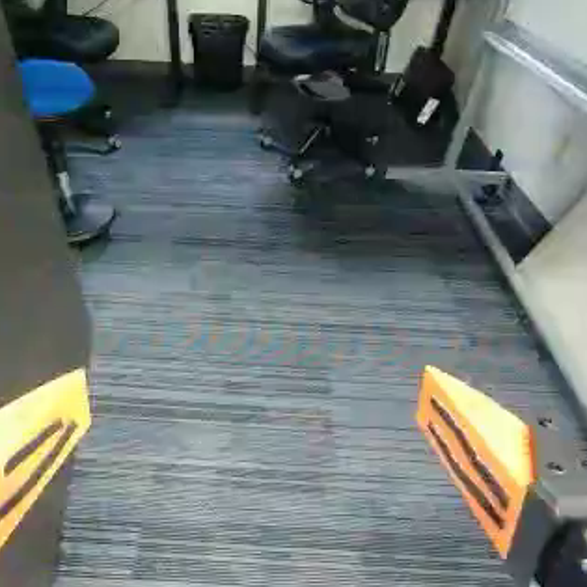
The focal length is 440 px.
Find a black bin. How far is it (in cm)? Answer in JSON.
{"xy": [217, 36], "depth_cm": 275.9}
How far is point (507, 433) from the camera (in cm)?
13.7
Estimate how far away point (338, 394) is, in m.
1.216
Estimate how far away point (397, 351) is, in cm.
133.3
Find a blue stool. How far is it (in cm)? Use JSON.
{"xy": [58, 92], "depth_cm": 132.2}
